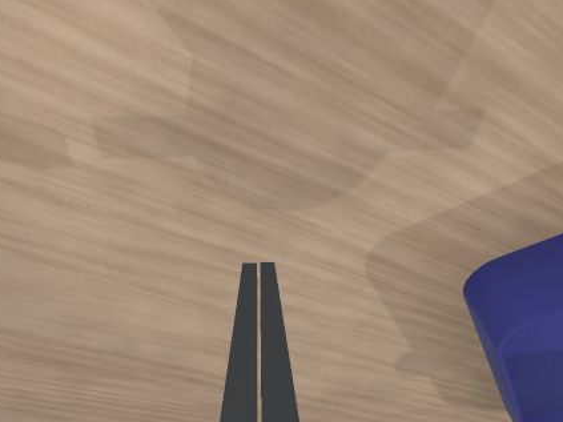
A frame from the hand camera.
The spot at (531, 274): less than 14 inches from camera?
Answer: Yes
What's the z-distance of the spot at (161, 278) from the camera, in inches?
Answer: 7.1 inches, roughly.
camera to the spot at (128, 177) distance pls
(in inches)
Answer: Around 5.6 inches.
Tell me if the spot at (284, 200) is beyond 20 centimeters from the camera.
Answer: No
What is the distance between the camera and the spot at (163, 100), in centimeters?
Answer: Approximately 12.5 centimeters.
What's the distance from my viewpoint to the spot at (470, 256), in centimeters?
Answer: The camera is 18.8 centimeters from the spot at (470, 256).
